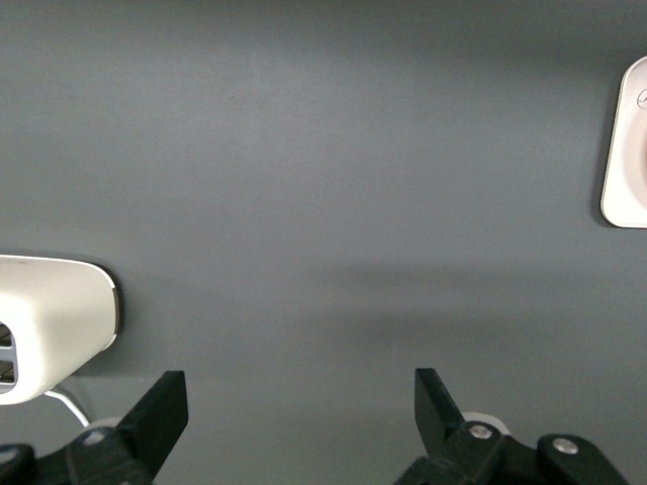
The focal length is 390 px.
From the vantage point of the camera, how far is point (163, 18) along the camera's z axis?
1.635ft

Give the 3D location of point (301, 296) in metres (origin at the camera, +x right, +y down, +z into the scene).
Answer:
(-0.036, 0.072, 0.567)

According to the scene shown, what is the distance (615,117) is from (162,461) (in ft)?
2.080

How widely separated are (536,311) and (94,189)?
652 millimetres

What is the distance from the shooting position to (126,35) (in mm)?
502

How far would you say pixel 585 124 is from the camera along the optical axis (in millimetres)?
519

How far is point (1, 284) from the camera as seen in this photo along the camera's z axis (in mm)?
430

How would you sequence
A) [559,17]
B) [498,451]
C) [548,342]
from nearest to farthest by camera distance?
[498,451] → [559,17] → [548,342]

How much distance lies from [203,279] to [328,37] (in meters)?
0.368

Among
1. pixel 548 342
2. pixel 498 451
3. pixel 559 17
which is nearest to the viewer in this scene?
pixel 498 451

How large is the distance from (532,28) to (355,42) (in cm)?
22.7

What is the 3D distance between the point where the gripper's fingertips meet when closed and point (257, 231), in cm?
40.3

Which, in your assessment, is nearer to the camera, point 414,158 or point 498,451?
point 498,451

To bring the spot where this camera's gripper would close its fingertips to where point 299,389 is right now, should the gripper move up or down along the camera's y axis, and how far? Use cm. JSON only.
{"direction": "down", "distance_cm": 15.5}

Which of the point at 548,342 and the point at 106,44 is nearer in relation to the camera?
the point at 106,44

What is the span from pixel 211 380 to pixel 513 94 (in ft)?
1.931

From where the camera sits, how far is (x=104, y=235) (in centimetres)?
55.2

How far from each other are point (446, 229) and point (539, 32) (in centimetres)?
27.7

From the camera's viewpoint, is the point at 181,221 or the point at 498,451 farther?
the point at 181,221

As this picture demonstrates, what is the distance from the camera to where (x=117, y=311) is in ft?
1.843

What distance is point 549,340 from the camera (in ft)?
1.889

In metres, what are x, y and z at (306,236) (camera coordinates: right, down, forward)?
(-0.028, -0.014, 0.550)

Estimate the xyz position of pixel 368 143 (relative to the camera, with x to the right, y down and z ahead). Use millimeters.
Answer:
(56, -138, 526)

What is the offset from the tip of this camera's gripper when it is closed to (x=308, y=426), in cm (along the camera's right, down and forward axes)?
(-1.7, 21.7, 44.2)

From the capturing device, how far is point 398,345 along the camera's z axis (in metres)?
0.579

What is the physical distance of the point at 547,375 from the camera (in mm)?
586

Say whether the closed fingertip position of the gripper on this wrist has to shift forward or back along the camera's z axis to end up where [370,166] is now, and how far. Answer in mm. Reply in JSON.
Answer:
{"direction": "forward", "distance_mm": 367}
